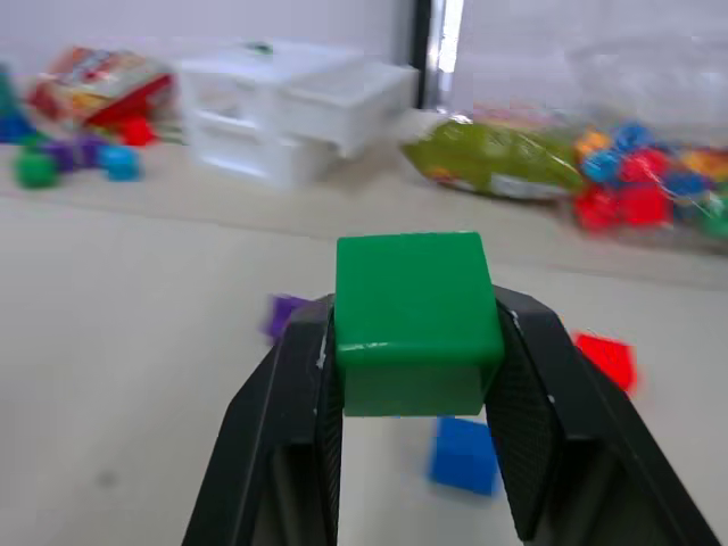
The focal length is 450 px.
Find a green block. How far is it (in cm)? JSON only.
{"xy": [413, 319], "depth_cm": 7.9}
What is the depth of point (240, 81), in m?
0.41
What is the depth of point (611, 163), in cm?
37.7
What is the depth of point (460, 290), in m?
0.08
